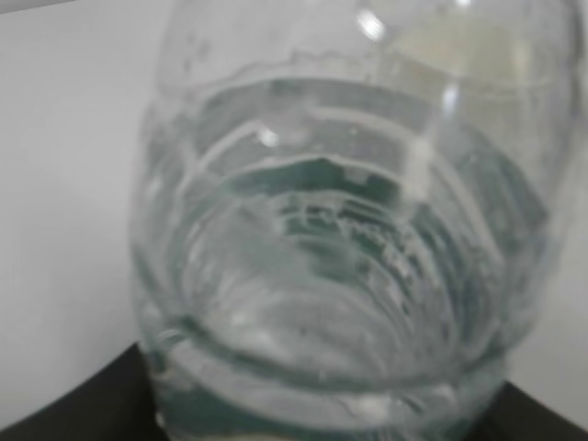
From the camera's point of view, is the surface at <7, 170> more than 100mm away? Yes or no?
yes
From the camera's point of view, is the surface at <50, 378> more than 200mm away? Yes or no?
no
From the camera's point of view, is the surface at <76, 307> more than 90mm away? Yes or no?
yes
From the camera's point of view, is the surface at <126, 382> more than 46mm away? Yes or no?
yes
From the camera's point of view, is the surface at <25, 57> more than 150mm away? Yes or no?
yes
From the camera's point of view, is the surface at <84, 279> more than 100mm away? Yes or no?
yes
